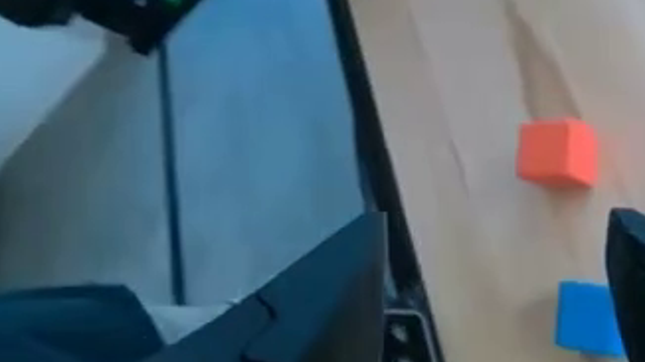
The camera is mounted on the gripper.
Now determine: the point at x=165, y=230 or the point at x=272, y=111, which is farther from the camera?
the point at x=165, y=230
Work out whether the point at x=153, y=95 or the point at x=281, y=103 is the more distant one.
the point at x=153, y=95
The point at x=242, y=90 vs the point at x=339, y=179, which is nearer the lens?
the point at x=339, y=179
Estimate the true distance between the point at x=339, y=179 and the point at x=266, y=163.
about 35 cm
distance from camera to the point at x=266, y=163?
about 204 cm
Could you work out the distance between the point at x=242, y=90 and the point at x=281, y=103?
about 25 cm
